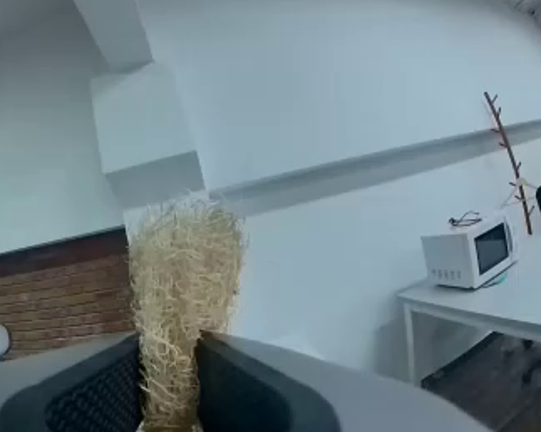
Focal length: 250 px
> The point at x=116, y=367 is how far from the camera, in m?
0.069 m
> The point at x=285, y=283 is how far from the camera, in m?
1.286 m
> The point at x=252, y=96 is how far from the camera, in m?
1.236 m
